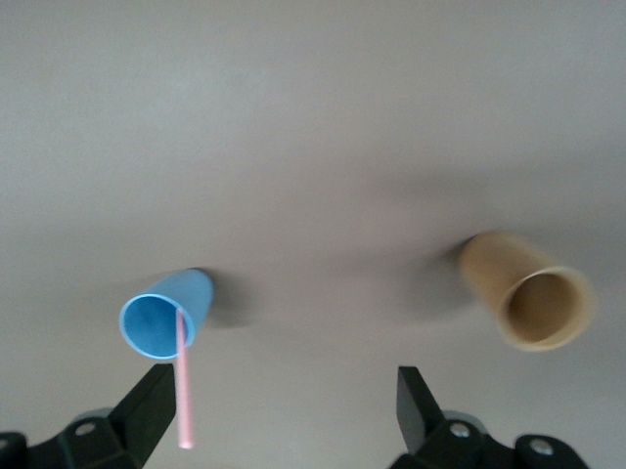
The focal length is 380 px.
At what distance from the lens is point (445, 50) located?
1.275 feet

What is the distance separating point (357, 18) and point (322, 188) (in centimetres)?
18.1

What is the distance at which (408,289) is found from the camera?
471 mm

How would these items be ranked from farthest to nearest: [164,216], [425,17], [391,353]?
[391,353], [164,216], [425,17]

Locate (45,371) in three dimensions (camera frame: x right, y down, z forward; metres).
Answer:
(-0.398, 0.201, 0.553)

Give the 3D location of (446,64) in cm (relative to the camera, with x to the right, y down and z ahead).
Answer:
(13.7, -17.9, 39.3)

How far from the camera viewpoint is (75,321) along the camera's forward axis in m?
0.524

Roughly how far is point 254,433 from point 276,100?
0.467m

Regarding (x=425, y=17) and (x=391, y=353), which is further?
(x=391, y=353)

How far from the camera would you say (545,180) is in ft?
1.377

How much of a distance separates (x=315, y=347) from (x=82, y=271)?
326mm

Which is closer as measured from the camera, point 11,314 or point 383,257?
point 383,257

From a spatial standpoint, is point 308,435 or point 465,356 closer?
point 465,356

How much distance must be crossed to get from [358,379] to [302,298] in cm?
14.2

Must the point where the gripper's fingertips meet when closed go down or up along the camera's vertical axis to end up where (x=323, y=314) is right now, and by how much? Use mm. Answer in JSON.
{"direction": "down", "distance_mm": 41}

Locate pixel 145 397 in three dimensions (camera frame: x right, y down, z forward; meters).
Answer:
(-0.056, 0.053, 0.123)

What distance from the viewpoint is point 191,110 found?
427 mm

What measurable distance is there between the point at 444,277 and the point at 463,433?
38.0cm

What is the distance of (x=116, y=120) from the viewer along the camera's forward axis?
0.436m

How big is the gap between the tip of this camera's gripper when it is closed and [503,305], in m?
0.268

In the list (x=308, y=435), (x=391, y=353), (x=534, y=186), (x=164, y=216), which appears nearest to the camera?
(x=534, y=186)

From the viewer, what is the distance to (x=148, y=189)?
45.8cm

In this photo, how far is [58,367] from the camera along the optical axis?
0.550 meters

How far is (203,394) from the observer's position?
0.543m

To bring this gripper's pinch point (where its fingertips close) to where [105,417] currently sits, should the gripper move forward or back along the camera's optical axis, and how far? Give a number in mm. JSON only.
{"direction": "back", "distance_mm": 51}

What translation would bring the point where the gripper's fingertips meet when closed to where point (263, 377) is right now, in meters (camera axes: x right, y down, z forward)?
(-0.061, 0.138, 0.363)

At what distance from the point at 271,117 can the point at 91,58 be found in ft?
0.694
